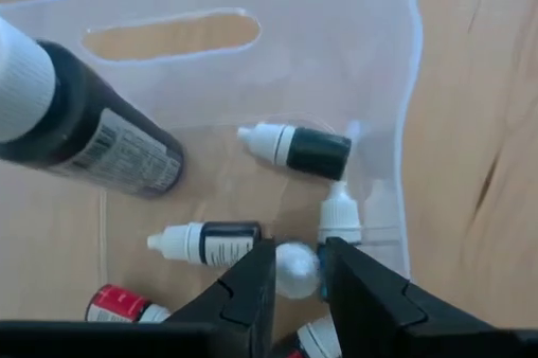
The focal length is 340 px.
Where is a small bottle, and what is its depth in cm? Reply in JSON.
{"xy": [12, 92], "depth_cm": 7.5}
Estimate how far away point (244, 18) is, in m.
0.173
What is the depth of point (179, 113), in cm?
17.1
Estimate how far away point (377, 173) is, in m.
0.157
